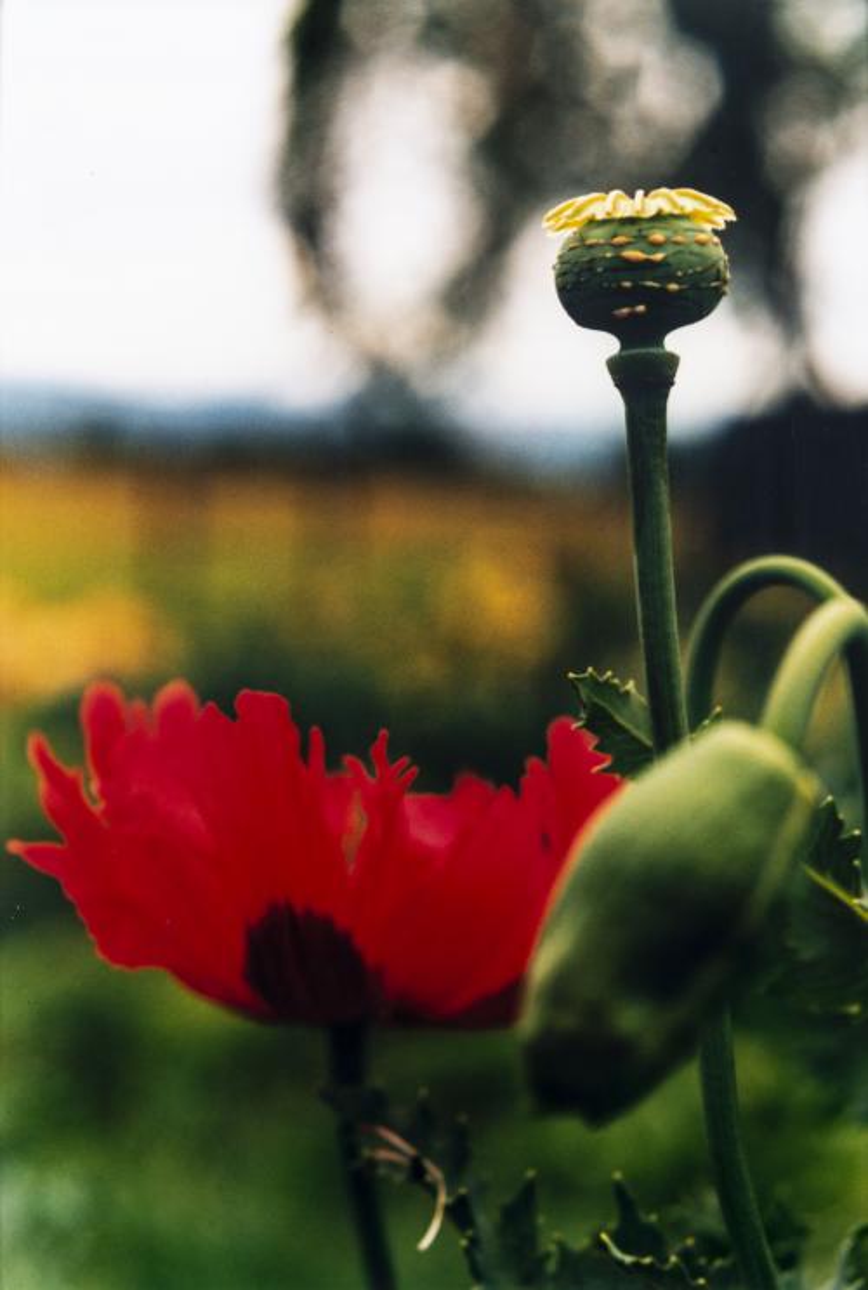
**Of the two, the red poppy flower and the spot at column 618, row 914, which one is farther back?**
red poppy flower

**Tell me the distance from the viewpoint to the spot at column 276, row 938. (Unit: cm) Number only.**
39.5

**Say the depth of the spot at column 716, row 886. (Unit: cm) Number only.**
26.6

